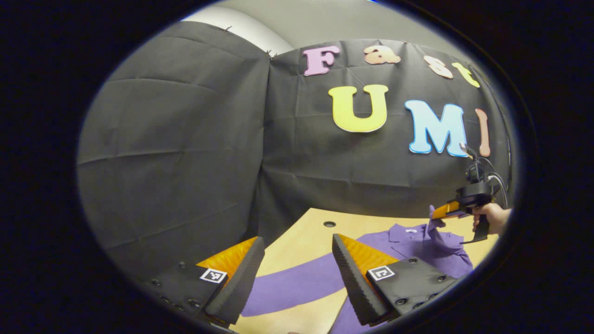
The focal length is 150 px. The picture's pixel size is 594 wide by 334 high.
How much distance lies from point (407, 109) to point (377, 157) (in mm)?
387

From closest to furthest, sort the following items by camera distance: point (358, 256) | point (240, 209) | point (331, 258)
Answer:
point (358, 256)
point (331, 258)
point (240, 209)

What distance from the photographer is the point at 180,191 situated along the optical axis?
0.549 metres

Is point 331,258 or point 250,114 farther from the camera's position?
point 250,114

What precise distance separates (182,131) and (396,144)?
3.596ft

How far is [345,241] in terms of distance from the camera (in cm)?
12.7

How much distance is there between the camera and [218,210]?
0.763 meters

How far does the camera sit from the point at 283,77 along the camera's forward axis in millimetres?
1049

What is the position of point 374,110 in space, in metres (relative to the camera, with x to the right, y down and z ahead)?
(0.448, -0.390, 0.700)

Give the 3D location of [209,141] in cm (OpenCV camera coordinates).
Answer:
(-48.7, -18.6, 70.9)

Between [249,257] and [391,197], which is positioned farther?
[391,197]

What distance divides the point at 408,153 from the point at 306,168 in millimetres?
617

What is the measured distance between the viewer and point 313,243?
1.609ft

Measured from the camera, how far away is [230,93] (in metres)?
0.807

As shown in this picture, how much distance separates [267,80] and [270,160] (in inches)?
34.64

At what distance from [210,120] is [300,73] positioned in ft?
2.670

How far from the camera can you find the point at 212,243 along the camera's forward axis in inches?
26.51

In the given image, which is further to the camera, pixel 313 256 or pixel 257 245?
pixel 313 256

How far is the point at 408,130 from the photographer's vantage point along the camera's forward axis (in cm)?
59.8

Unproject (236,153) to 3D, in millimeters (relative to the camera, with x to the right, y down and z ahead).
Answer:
(-393, -129, 909)

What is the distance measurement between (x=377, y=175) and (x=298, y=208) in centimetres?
56.1

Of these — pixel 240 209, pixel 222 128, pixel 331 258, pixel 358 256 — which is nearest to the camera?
pixel 358 256

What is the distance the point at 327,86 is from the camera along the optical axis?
0.851 m
